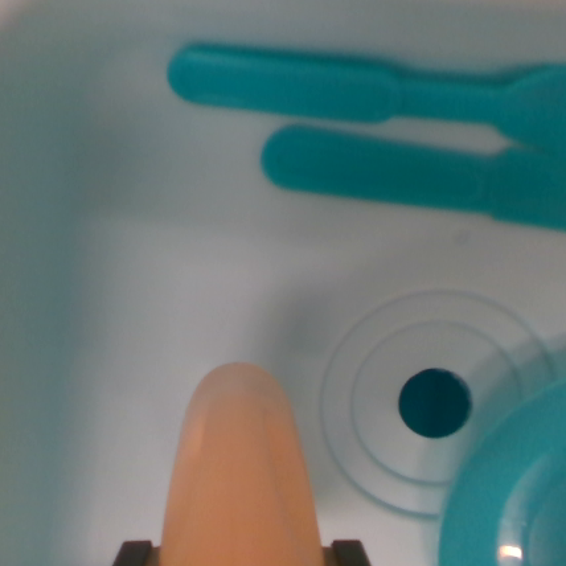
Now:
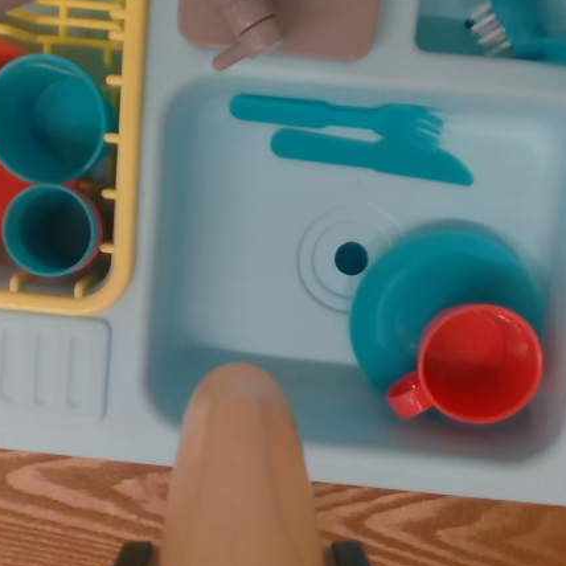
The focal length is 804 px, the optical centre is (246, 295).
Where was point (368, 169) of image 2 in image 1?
[478, 215]
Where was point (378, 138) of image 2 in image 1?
[507, 144]
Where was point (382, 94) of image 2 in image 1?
[558, 33]
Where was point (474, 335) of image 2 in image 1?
out of view
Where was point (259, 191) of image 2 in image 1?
[238, 259]
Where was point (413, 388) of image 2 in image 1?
out of view
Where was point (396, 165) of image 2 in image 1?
[543, 207]
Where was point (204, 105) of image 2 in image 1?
[107, 68]
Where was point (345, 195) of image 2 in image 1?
[426, 269]
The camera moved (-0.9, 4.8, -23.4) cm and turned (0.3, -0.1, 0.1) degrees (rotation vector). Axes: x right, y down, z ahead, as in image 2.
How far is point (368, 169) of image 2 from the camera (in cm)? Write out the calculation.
Same point in image 1: (478, 215)
Lens distortion: small
Corrected for the turn = (478, 215) rotated by (-0.3, 0.1, -0.1) degrees = (479, 219)
Disparity in x = 479 - 368 = 111 px
Pixels from centre = 479 - 246 = 233 px
Depth = (focal length × move right - pixels from centre × move ahead) / disparity = (804 × (-0.9) - 233 × (-23.4)) / 111 = (-723.6 - (-5452.2)) / 111 = 4728.6 / 111 = 42.6 cm
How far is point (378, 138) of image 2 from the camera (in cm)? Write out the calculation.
Same point in image 1: (507, 144)
Lens distortion: small
Corrected for the turn = (507, 144) rotated by (-0.3, 0.1, -0.1) degrees = (508, 148)
Disparity in x = 508 - 378 = 130 px
Pixels from centre = 508 - 246 = 262 px
Depth = (focal length × move right - pixels from centre × move ahead) / disparity = (804 × (-0.9) - 262 × (-23.4)) / 130 = (-723.6 - (-6130.8)) / 130 = 5407.2 / 130 = 41.6 cm
